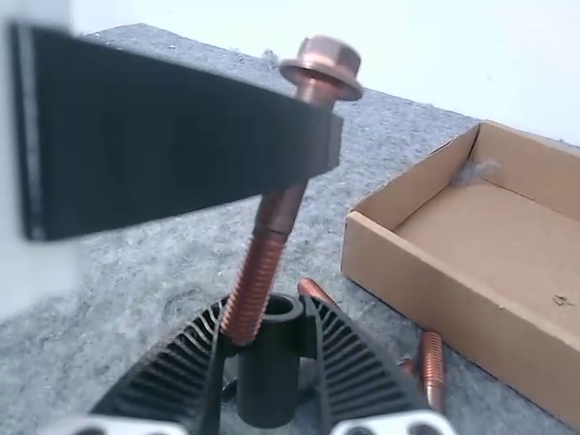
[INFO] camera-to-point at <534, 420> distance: 0.160 m
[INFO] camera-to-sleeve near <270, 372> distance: 0.120 m
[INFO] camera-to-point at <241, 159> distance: 0.065 m
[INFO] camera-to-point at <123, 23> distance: 0.604 m
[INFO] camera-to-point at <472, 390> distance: 0.170 m
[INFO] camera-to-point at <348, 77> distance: 0.087 m
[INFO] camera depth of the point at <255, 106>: 0.064 m
